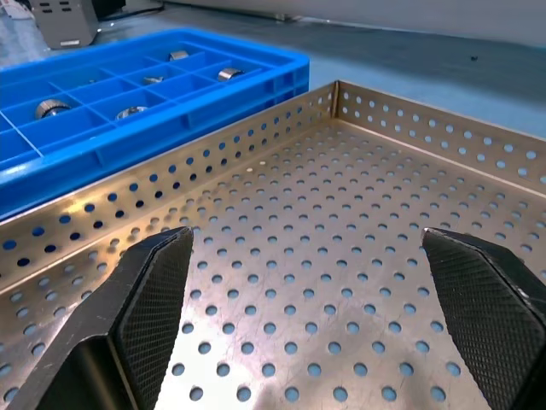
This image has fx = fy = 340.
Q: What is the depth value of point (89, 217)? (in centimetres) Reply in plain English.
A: The range from the camera to point (89, 217) is 21.9 cm.
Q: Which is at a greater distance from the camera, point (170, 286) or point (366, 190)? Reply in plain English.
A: For point (170, 286) versus point (366, 190), the deeper object is point (366, 190).
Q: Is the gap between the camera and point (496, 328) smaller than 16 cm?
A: Yes
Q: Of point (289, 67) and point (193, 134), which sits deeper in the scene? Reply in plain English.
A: For point (289, 67) versus point (193, 134), the deeper object is point (289, 67).
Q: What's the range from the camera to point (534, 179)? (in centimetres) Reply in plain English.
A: The depth of point (534, 179) is 25.4 cm.
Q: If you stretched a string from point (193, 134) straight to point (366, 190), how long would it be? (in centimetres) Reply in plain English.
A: Taking depth into account, point (193, 134) and point (366, 190) are 14.1 cm apart.
